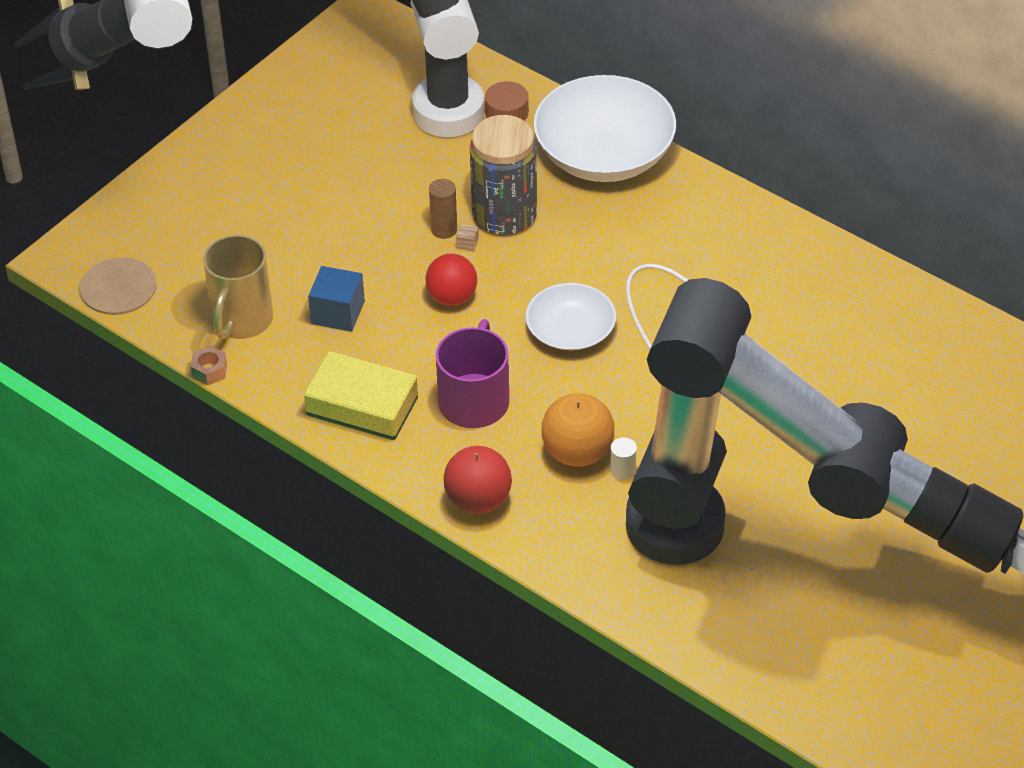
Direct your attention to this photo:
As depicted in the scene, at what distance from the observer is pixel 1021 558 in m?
2.670

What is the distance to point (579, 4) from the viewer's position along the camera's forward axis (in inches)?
136.47

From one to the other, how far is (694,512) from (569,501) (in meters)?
0.186

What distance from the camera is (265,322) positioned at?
10.028 ft

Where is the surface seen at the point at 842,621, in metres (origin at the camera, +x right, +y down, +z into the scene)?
(0.355, 0.255, 2.772)

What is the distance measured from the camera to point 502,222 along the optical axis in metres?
3.140

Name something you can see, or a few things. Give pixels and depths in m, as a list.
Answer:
- coaster (118, 286): 3.110 m
- nut (210, 372): 2.994 m

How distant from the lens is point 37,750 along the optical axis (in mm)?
3484

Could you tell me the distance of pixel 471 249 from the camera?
3.142 m

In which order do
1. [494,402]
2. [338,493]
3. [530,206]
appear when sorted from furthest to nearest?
[338,493], [530,206], [494,402]

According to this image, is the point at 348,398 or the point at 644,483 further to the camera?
the point at 348,398

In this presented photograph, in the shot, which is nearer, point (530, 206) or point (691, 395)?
point (691, 395)

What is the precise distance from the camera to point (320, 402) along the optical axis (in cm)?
294.6

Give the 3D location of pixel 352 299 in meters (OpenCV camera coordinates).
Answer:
(-0.187, -0.099, 3.031)

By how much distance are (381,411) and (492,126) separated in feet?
1.309

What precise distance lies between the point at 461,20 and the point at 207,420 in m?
0.986

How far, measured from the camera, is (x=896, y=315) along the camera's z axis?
10.057 feet

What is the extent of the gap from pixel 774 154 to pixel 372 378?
2.404 ft
